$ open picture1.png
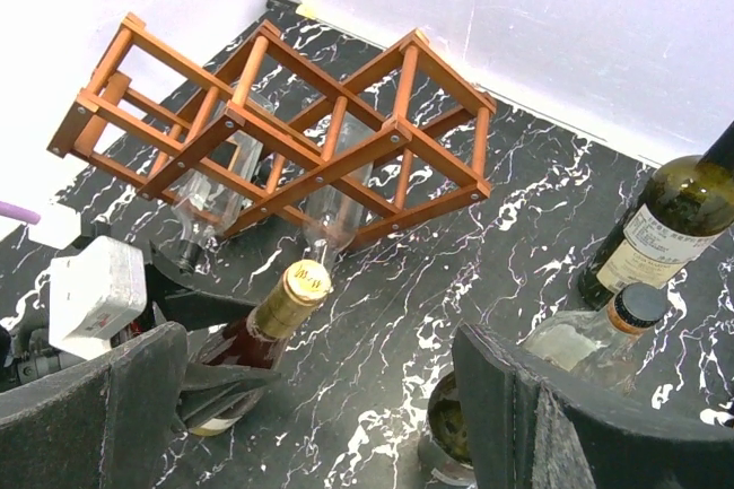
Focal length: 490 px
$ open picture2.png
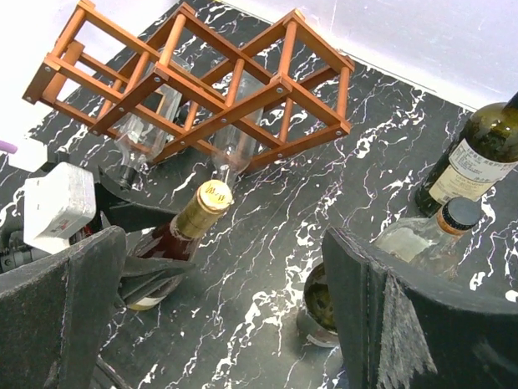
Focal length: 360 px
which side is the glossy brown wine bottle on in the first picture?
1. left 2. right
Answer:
2. right
